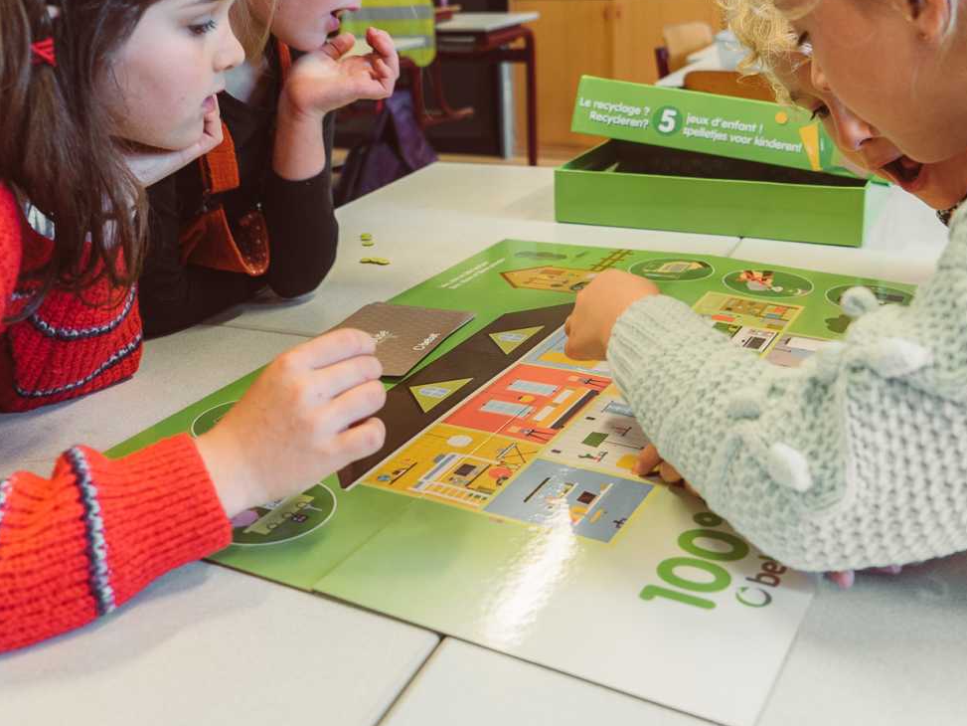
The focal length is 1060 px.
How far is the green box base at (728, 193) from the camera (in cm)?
117.6
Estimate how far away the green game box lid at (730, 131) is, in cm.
123.5
